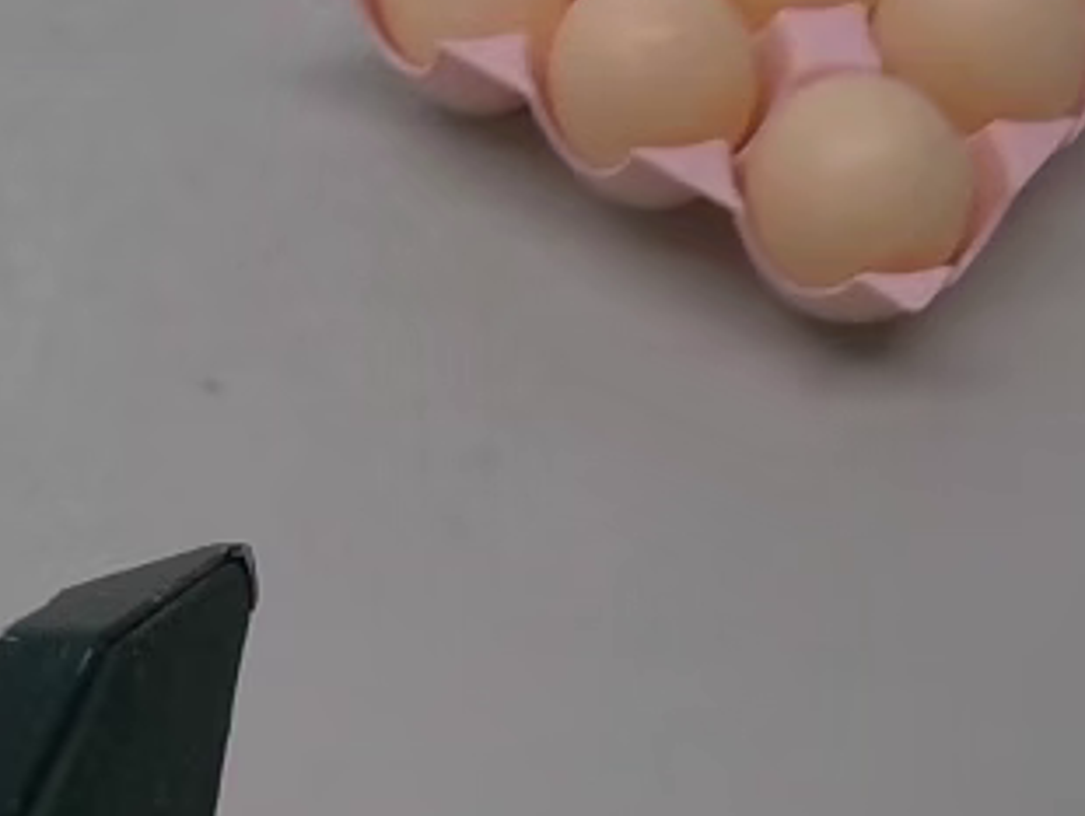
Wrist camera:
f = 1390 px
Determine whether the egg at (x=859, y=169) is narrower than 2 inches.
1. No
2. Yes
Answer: 2.
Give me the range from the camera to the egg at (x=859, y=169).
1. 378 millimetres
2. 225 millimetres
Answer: 2.
